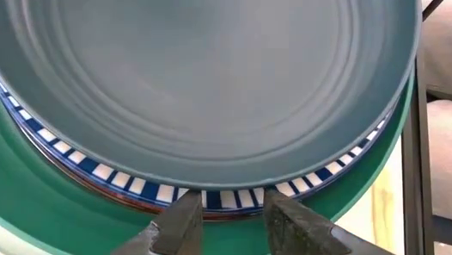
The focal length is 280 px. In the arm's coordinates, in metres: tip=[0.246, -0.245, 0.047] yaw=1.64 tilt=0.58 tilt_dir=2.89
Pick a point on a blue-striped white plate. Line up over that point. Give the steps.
Blue-striped white plate: at (223, 198)
Spot straight below the gripper: (231, 200)
Error right in the image ≈ -0.003 m
Error up in the image ≈ 0.000 m
Image right, in the arm's axes = (cos(yaw), sin(yaw)) = (cos(1.64), sin(1.64)) = (-0.069, 0.998)
Image up, in the arm's axes = (-sin(yaw), cos(yaw)) = (-0.998, -0.069)
Move = error right · image right + error up · image up = -0.003 · (-0.069, 0.998) + 0.000 · (-0.998, -0.069) = (0.000, -0.003) m
New position = tip + move = (0.246, -0.245) + (0.000, -0.003) = (0.246, -0.248) m
Length of the move = √(0.000² + (-0.003)²) = 0.003 m
Already lined up (within 0.02 m)? 0.003 < 0.02, so yes
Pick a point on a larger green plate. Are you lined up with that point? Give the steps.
Larger green plate: at (33, 200)
Spot straight below the gripper: (231, 200)
Error right in the image ≈ -0.082 m
Error up in the image ≈ 0.000 m
Image right, in the arm's axes = (cos(yaw), sin(yaw)) = (cos(1.64), sin(1.64)) = (-0.069, 0.998)
Image up, in the arm's axes = (-sin(yaw), cos(yaw)) = (-0.998, -0.069)
Move = error right · image right + error up · image up = -0.082 · (-0.069, 0.998) + 0.000 · (-0.998, -0.069) = (0.006, -0.082) m
New position = tip + move = (0.246, -0.245) + (0.006, -0.082) = (0.252, -0.327) m
Length of the move = √(0.006² + (-0.082)²) = 0.082 m
Lined up (within 0.02 m)? 0.082 ≥ 0.02, so no
